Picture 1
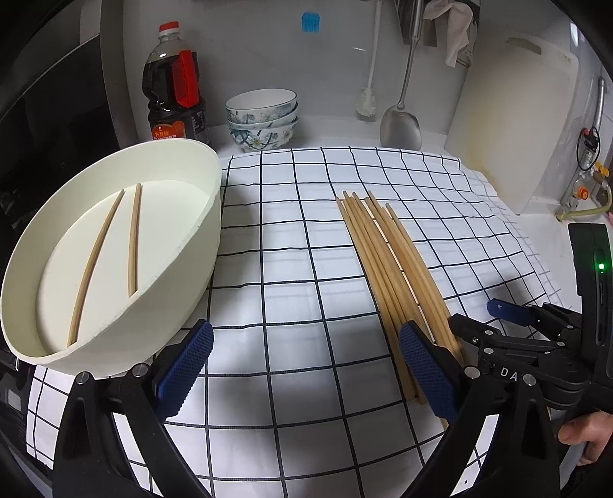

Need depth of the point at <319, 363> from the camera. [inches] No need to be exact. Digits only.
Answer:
6
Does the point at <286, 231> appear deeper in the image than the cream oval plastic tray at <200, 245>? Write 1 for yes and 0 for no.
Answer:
1
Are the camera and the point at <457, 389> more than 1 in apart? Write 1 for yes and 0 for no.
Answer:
1
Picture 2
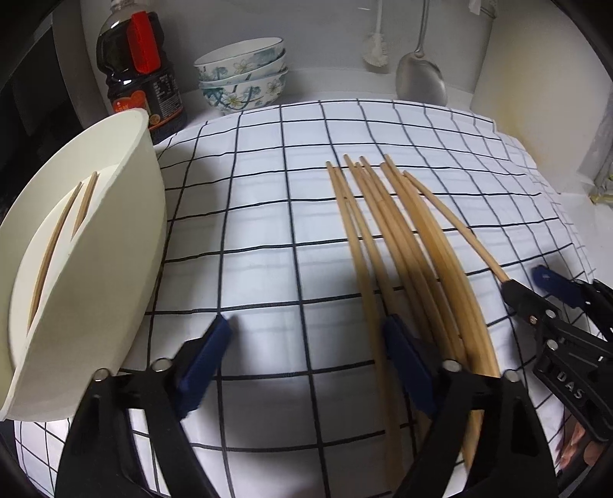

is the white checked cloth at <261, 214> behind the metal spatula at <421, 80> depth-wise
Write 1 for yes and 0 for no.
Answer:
0
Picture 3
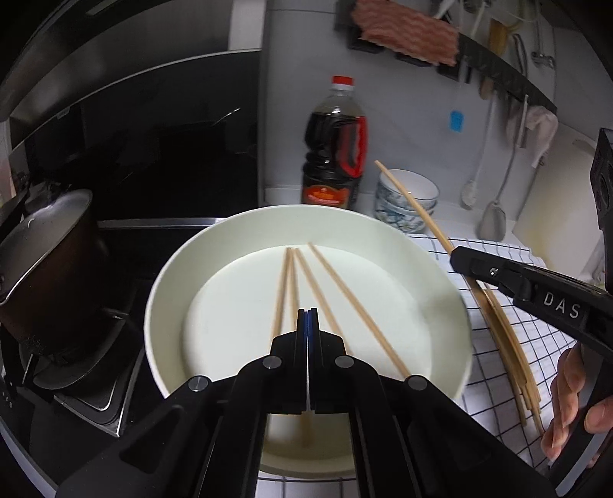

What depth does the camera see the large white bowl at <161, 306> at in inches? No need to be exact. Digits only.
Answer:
7
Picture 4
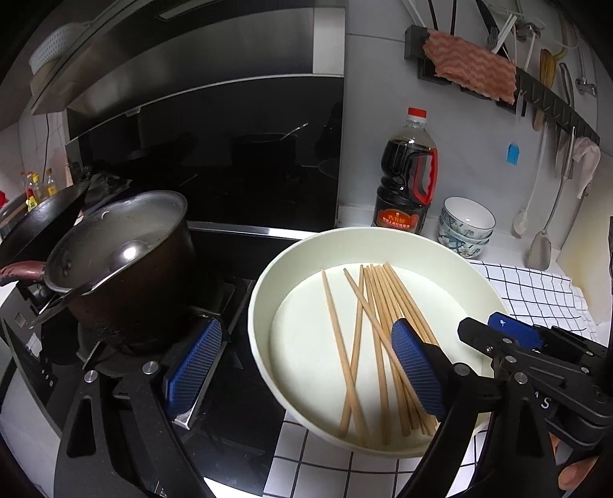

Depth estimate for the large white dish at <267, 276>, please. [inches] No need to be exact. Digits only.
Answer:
10
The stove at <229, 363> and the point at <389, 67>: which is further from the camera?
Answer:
point at <389, 67>
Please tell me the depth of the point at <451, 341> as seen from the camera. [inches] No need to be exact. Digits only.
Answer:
9
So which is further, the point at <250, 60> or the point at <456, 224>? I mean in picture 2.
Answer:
point at <250, 60>
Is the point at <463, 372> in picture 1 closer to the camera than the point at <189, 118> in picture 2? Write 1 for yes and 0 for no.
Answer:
1
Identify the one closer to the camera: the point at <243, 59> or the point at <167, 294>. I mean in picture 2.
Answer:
point at <167, 294>
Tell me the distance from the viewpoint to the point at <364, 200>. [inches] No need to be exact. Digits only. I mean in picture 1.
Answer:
12
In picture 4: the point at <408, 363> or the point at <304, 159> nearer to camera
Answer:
point at <408, 363>
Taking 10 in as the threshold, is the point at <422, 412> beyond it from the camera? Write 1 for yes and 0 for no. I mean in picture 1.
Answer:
0
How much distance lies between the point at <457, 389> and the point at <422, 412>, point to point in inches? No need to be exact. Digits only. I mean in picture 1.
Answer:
4
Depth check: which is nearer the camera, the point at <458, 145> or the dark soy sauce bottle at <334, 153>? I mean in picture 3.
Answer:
dark soy sauce bottle at <334, 153>
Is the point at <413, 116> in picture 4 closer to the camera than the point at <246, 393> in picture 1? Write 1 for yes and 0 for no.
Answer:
0
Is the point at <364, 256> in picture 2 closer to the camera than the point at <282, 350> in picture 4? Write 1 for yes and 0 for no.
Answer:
1
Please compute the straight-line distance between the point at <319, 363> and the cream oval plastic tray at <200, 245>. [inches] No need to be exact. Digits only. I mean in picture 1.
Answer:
5
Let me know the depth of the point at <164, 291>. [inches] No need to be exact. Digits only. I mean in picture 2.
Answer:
5
